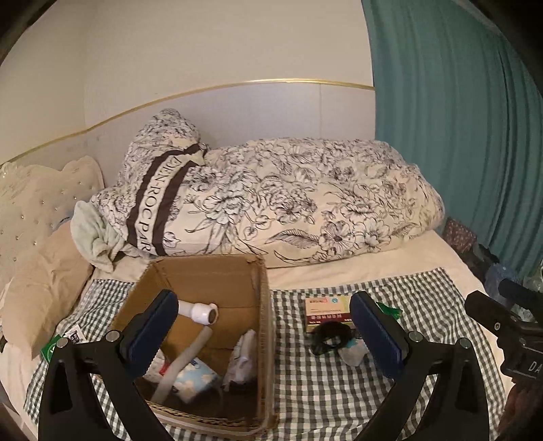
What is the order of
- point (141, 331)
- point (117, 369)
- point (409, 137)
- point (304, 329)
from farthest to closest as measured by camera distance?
point (409, 137) > point (304, 329) > point (141, 331) > point (117, 369)

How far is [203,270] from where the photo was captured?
15.06 inches

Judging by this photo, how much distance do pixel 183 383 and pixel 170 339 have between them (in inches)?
5.64

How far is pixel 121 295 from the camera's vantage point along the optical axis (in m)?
0.471

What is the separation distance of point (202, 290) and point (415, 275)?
52.6 centimetres

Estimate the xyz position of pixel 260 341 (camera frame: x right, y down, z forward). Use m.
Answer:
(-0.004, 0.126, 0.221)

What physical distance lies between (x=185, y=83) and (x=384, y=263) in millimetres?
1326

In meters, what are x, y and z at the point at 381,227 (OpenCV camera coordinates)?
(0.332, -0.016, 0.522)

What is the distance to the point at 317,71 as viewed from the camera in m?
0.864

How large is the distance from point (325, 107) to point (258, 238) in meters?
0.920

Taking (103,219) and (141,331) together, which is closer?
(141,331)

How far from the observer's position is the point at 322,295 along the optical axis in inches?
17.70

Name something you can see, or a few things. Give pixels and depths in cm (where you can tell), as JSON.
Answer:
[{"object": "padded headboard", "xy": [31, 197]}, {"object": "blue-white carton", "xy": [197, 375], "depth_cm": 25.5}, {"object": "white packet", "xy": [243, 356], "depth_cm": 23.2}, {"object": "cardboard box", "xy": [204, 271], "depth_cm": 38.4}, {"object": "green box", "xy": [51, 346]}, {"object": "floral duvet", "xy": [288, 197], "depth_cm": 54.1}]

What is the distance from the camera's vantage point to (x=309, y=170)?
672mm

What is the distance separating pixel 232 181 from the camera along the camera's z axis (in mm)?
572

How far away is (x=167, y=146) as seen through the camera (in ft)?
2.222

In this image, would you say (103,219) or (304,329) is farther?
(103,219)

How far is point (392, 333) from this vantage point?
0.067 m
